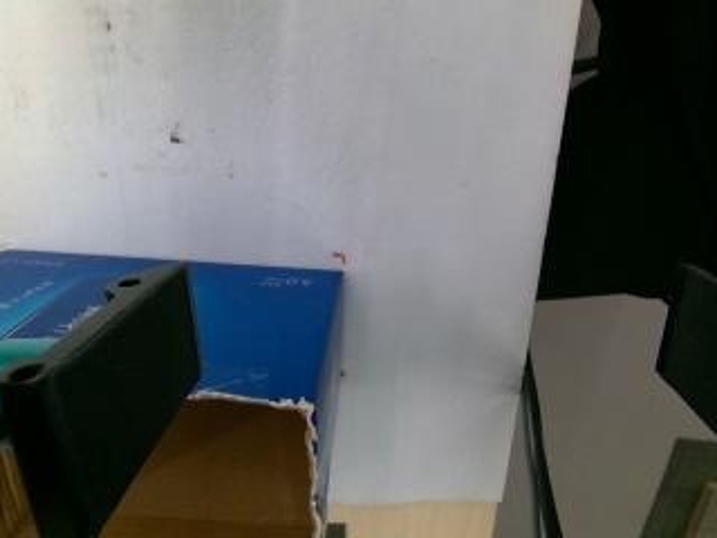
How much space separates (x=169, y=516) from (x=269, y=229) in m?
0.184

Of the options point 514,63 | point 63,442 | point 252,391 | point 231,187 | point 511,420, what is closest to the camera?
point 63,442

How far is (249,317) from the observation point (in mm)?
273

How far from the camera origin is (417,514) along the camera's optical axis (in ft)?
1.368

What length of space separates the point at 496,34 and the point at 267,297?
0.709ft

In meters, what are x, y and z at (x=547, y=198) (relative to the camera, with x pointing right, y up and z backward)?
(0.131, 0.049, -0.328)

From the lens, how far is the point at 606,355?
0.984 metres

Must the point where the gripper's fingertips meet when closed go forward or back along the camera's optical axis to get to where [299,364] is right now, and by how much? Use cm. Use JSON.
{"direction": "forward", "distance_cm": 11.5}

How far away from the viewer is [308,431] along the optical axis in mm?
203

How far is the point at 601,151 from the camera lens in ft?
1.264

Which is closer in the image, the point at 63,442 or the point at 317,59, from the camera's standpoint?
the point at 63,442

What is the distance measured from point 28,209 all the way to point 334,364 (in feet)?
0.783

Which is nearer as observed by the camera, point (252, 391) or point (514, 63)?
point (252, 391)

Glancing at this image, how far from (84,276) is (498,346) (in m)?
0.287

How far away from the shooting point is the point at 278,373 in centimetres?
21.9

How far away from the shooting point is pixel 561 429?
3.427 feet

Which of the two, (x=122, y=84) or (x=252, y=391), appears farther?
(x=122, y=84)

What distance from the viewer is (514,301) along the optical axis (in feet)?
1.155

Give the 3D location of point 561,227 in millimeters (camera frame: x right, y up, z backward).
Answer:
(175, 36, -408)

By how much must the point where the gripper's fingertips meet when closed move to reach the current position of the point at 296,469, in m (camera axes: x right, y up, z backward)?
(-0.043, -0.081, -0.100)

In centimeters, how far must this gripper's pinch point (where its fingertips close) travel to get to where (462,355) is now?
27.0

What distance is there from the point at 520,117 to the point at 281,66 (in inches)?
6.23

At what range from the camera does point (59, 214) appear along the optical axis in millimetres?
344

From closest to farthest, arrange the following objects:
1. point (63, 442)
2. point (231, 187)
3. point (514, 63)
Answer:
point (63, 442), point (514, 63), point (231, 187)

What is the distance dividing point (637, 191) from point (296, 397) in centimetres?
33.6

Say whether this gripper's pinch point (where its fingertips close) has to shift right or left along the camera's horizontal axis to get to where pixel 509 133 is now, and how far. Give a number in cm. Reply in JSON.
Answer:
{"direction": "right", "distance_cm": 8.4}

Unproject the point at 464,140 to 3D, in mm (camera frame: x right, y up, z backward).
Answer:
(71, 86, -318)
